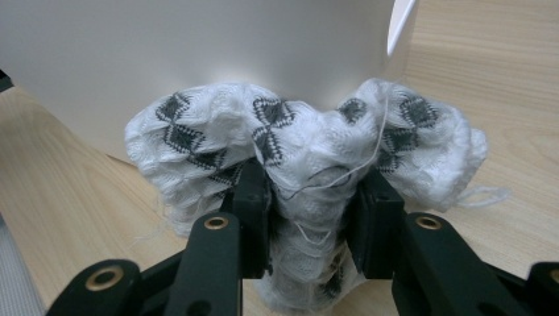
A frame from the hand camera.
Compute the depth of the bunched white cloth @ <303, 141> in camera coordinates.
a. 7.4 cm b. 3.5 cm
a
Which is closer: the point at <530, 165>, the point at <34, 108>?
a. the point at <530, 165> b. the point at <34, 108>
a
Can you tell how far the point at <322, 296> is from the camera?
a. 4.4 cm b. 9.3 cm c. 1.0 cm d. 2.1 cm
b
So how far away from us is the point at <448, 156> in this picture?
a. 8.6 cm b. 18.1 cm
a
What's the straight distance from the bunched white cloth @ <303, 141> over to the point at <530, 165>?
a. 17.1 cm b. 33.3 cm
a
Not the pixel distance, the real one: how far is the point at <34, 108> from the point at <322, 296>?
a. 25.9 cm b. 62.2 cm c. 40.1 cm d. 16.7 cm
c
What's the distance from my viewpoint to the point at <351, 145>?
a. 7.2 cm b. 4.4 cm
a
